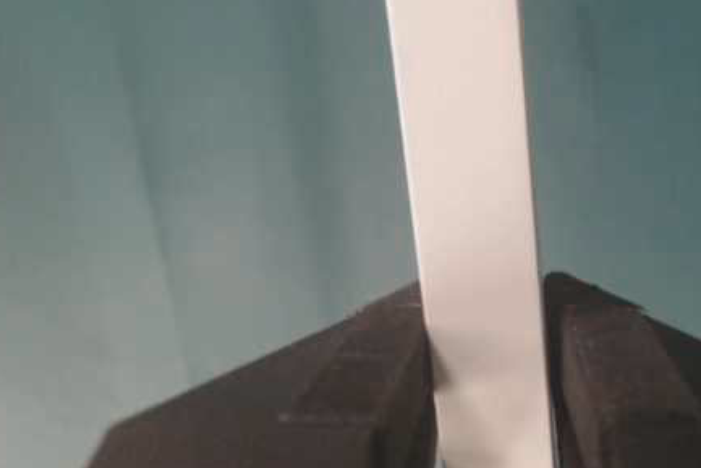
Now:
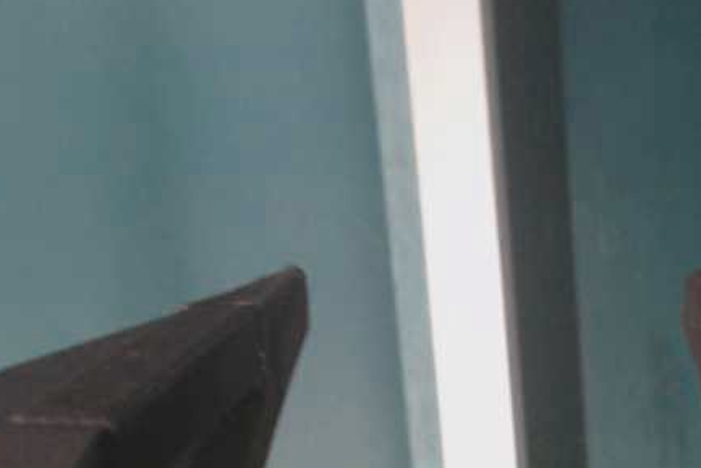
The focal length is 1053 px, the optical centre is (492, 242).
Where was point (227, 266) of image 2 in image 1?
out of view
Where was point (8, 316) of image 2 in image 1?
[206, 10]
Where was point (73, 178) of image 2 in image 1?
out of view
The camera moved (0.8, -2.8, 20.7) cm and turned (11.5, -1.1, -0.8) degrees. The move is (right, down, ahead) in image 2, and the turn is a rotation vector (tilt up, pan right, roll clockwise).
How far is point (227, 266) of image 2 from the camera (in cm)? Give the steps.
Match in image 1: out of view, so can't triangulate
Depth: about 26.3 cm
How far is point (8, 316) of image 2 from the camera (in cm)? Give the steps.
Match in image 1: (206, 10)
Lens distortion: small
Corrected for the turn = (206, 10) rotated by (-11.5, 1.1, 0.8) degrees = (236, 222)
Parallax in x = 236 - 8 = 228 px
Pixels from centre = 236 - 492 = -256 px
Depth = (focal length * move right - pixels from centre * move ahead) / parallax = (1053 * 0.8 - (-256) * 20.7) / 228 = (842.4 - (-5299.2)) / 228 = 6141.6 / 228 = 26.9 cm
